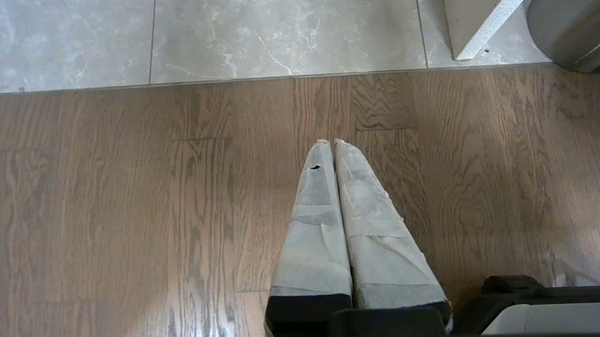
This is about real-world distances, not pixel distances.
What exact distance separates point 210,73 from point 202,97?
5.9 cm

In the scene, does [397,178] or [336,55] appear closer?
[397,178]

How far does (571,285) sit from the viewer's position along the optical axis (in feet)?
2.039

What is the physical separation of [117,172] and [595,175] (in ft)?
3.197

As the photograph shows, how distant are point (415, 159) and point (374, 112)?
0.129 m

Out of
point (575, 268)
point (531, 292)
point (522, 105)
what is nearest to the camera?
point (531, 292)

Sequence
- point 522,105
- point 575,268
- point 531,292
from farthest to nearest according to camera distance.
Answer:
point 522,105 → point 575,268 → point 531,292

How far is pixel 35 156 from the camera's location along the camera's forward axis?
698 millimetres

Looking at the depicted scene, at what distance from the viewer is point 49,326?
62.8 centimetres

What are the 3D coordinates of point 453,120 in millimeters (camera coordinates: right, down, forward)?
(322, -100, 697)

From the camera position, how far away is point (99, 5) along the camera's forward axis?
2.556ft

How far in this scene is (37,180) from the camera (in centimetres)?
68.6

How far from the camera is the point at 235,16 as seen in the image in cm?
76.5

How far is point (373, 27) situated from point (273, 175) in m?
0.406

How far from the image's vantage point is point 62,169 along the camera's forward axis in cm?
69.0

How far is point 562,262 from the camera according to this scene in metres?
0.632

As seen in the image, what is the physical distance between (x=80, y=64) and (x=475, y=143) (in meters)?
0.875

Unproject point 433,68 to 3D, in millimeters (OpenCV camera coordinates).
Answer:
(290, -218, 723)

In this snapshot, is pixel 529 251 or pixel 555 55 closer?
pixel 529 251

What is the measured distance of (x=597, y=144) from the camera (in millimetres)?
678

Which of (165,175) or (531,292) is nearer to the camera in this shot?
(531,292)

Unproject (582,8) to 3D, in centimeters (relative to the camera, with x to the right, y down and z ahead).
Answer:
(52.6, -29.8, 61.2)

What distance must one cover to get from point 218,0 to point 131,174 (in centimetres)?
44.3
